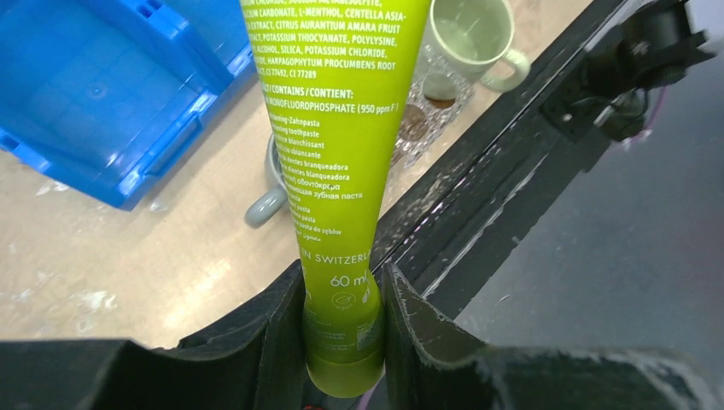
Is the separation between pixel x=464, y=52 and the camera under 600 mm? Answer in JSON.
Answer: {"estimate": true}
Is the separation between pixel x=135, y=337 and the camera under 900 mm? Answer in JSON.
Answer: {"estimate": true}
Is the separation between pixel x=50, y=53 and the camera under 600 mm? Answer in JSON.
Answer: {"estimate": true}
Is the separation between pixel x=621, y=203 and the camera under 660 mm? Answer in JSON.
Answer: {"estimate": true}
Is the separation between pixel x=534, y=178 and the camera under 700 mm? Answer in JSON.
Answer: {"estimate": true}
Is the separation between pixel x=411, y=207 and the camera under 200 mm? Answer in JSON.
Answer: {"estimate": false}
